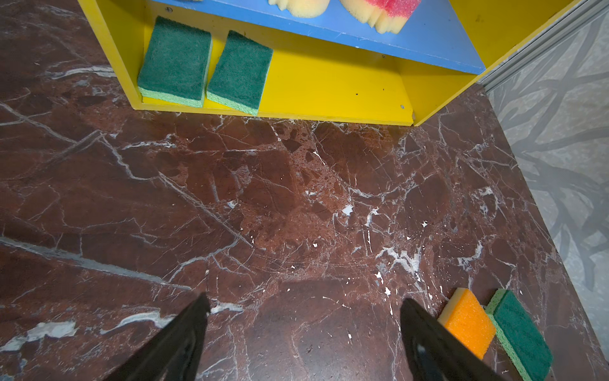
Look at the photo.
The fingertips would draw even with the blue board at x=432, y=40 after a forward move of 302mm.
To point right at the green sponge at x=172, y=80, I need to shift 162mm to the left and 82mm up.
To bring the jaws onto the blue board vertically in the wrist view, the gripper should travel 130mm up.
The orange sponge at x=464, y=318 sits 357mm from the gripper's fingertips.
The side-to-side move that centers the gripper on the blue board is 191mm to the right.
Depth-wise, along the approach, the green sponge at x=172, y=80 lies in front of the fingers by 240mm.
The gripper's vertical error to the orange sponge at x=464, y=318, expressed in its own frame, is 218mm down.
